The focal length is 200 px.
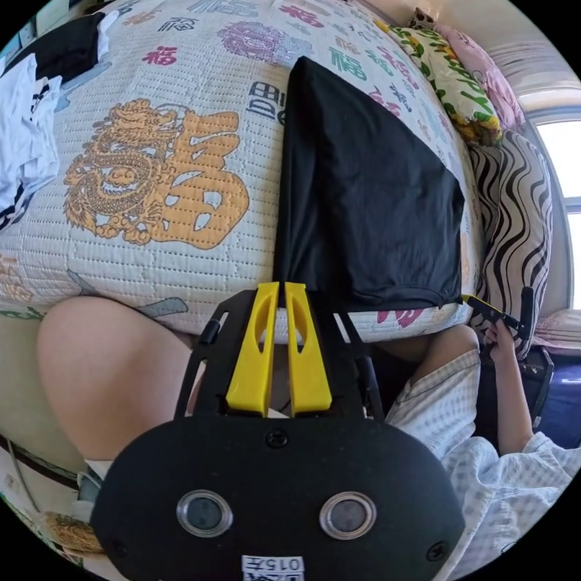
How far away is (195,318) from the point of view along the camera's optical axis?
0.204m

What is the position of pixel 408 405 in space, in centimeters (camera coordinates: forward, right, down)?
(38.4, 27.4, 26.8)

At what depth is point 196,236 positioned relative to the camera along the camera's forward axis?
7.11 inches

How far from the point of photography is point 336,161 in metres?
0.233

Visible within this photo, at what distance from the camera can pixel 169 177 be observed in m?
0.169

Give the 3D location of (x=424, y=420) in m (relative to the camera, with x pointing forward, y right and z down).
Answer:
(0.316, 0.276, 0.270)

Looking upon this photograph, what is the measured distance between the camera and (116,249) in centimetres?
14.3

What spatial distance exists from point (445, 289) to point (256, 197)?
473 millimetres

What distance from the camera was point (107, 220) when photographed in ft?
0.445

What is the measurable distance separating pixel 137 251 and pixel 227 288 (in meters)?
0.097

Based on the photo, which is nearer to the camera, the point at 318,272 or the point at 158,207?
the point at 158,207

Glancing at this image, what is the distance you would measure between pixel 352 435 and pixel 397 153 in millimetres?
439

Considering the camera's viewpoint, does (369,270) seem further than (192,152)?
Yes

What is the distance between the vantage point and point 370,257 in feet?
0.873

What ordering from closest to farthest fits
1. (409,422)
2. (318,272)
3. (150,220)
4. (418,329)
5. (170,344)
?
1. (150,220)
2. (170,344)
3. (318,272)
4. (409,422)
5. (418,329)

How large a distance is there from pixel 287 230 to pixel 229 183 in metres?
0.084

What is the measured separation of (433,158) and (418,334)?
17.73 inches

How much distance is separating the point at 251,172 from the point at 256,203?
0.040 m

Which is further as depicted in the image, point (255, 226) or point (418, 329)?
point (418, 329)

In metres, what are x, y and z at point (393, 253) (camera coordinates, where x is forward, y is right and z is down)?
(0.306, 0.170, -0.059)

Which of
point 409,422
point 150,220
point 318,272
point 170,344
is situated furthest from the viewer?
point 409,422

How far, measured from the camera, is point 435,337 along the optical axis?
0.552m

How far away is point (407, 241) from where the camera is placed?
0.332 meters
